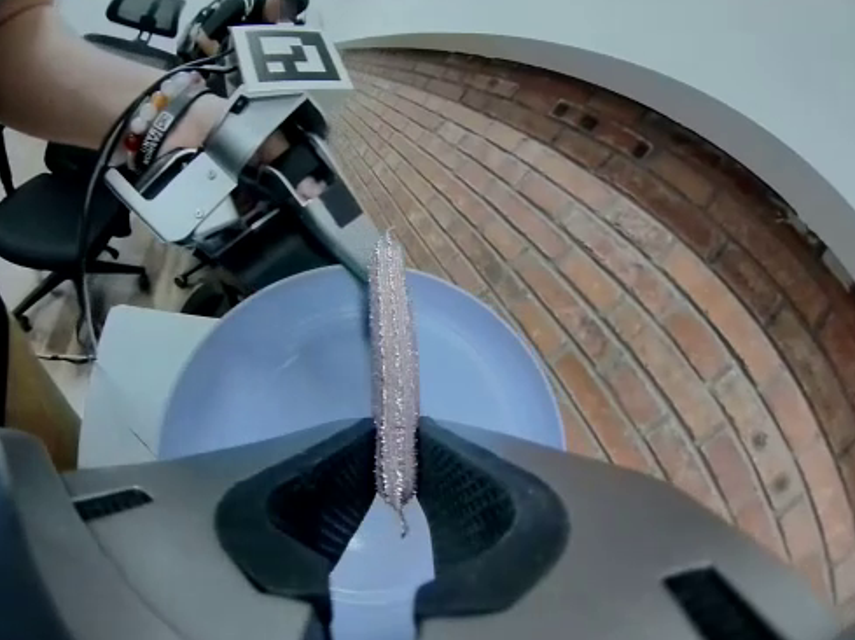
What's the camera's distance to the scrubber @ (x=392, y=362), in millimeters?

110 mm

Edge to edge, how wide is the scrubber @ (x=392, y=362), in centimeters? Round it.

2 cm

